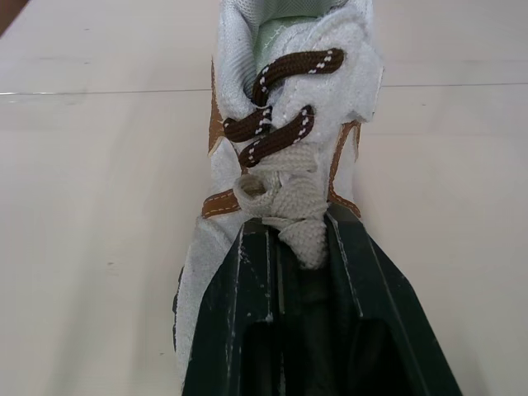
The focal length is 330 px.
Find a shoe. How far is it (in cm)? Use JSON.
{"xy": [298, 72], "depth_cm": 7.2}
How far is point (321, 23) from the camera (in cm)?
7.9
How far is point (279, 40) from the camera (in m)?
0.086
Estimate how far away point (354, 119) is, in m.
0.088
